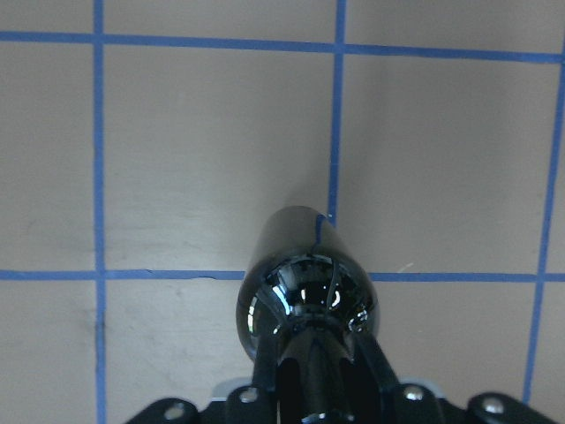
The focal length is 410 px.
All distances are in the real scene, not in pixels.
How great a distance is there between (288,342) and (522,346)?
42.0 cm

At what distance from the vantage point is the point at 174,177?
423mm

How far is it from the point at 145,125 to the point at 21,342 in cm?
26.6

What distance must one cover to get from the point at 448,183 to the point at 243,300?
1.047 ft

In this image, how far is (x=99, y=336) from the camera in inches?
17.21

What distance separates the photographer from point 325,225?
0.286 meters

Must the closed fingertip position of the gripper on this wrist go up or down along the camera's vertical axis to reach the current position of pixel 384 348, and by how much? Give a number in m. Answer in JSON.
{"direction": "down", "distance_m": 0.095}

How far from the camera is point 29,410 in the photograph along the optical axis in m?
0.441

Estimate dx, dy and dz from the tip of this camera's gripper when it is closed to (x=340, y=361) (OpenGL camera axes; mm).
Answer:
(7, 6, 18)

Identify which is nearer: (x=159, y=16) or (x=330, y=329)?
(x=330, y=329)

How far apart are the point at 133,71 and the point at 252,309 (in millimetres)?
316

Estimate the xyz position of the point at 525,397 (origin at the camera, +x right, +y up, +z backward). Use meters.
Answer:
(0.279, -0.217, -0.474)

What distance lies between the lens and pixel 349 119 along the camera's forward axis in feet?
1.402

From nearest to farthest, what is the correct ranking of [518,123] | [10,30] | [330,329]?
[330,329]
[10,30]
[518,123]

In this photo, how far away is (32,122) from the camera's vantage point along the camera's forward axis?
40.9 centimetres

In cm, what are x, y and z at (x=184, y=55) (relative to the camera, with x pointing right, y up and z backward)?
(-10.3, 15.7, -41.0)

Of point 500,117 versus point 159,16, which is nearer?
point 159,16

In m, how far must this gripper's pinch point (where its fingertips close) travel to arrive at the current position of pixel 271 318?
0.033

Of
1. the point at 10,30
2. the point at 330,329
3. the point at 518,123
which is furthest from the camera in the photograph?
the point at 518,123

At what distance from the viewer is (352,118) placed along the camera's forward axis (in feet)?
1.402

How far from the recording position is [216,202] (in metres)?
0.429

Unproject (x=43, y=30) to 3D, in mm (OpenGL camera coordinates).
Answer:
(-239, 178, -400)

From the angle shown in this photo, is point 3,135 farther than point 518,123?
No

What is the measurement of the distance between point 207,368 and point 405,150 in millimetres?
320

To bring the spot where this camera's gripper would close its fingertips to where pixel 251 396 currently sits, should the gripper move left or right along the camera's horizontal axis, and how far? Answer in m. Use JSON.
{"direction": "left", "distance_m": 0.022}

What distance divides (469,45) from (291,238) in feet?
1.080

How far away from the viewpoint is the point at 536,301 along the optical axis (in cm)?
46.2
